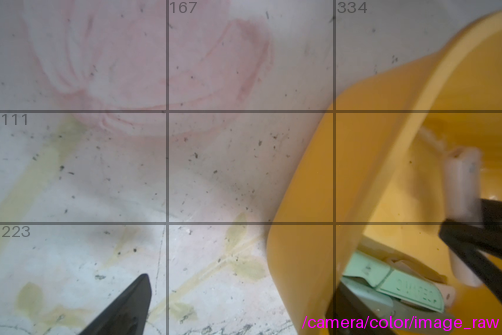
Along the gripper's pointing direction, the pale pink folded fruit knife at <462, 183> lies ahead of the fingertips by 51 millimeters.
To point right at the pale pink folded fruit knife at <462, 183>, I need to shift 148 millimeters to the right and 23 millimeters up.
